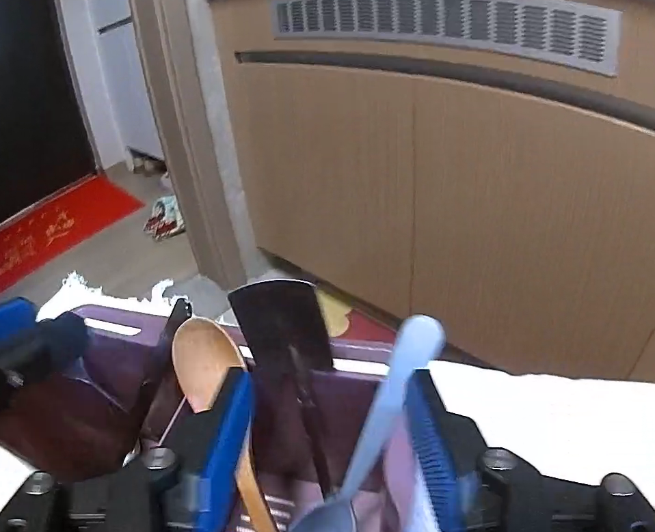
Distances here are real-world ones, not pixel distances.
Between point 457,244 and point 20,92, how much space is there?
2148 mm

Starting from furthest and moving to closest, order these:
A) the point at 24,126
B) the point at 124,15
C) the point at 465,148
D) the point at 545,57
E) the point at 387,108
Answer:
1. the point at 24,126
2. the point at 124,15
3. the point at 387,108
4. the point at 465,148
5. the point at 545,57

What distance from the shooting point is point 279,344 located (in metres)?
0.152

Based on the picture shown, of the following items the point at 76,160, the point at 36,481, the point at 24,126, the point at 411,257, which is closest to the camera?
the point at 36,481

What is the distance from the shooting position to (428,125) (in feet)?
1.961

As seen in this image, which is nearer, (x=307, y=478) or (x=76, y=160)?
(x=307, y=478)

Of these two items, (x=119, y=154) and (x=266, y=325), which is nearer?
(x=266, y=325)

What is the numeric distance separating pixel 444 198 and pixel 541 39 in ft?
0.988

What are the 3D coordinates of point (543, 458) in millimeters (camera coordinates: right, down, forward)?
(129, 115, 209)

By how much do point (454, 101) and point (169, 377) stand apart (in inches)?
20.69

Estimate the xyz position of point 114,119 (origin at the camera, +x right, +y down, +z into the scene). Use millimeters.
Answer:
(-1127, -779, 1933)

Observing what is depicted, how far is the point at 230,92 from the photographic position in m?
0.893

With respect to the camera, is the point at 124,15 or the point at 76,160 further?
the point at 76,160

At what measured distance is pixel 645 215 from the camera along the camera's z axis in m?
0.420

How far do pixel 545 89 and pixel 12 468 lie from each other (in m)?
0.669

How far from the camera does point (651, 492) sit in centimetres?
17.0

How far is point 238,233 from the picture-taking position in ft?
3.626

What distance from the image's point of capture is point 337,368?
0.515 feet

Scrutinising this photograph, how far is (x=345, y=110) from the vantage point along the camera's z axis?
694 millimetres

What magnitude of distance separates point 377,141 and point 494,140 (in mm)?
215

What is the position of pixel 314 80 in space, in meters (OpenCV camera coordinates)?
(-0.022, -0.332, 0.702)

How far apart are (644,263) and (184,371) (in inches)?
22.20

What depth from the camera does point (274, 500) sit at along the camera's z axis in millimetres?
207
